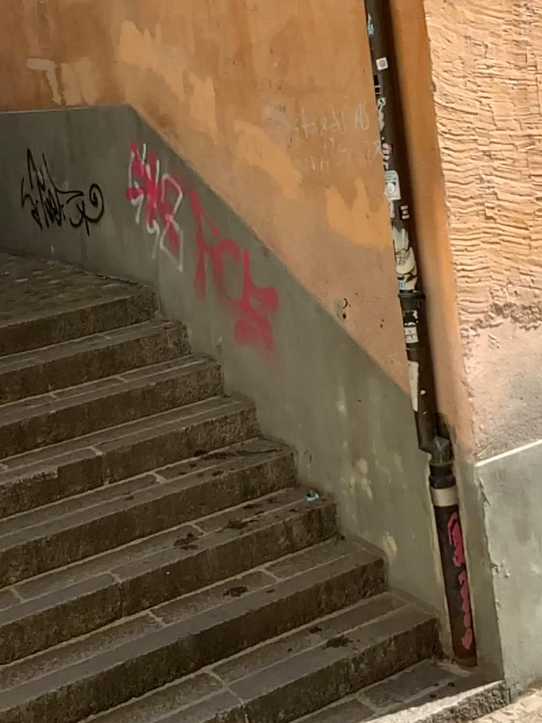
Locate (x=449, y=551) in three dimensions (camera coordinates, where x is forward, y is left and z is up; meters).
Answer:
(4.46, -0.68, -0.73)

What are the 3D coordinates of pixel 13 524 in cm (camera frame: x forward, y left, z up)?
(481, 108, -68)

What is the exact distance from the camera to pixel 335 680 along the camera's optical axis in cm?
445

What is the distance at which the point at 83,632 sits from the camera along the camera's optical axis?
4466 millimetres

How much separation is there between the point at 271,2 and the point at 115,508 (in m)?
2.23

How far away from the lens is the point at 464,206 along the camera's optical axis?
411 centimetres

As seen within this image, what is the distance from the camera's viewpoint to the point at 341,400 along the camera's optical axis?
189 inches

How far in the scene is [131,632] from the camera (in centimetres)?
444

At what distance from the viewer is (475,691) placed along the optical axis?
14.4 feet

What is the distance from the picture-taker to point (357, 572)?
488 centimetres

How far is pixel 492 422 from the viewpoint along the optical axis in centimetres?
433

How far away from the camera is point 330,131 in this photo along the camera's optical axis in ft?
14.7

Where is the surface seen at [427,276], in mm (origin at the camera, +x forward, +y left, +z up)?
(4111, -559, 303)
